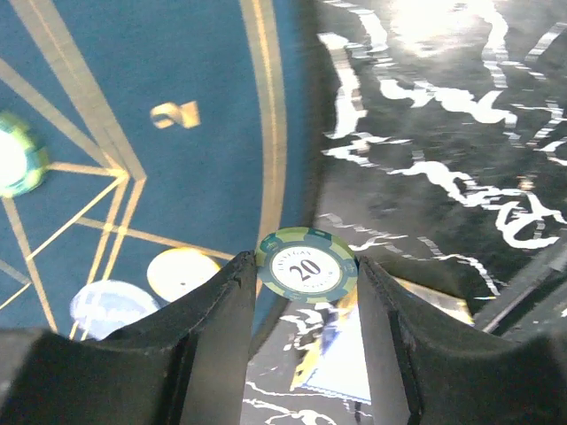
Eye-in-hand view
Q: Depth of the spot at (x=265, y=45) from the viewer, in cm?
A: 14.7 centimetres
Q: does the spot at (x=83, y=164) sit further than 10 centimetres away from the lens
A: yep
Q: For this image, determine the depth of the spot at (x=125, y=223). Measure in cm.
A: 20.0 centimetres
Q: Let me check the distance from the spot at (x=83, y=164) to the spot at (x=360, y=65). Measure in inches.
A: 5.2 inches
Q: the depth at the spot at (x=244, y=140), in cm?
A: 16.9 centimetres
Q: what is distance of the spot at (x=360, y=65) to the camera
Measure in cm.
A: 15.2 centimetres
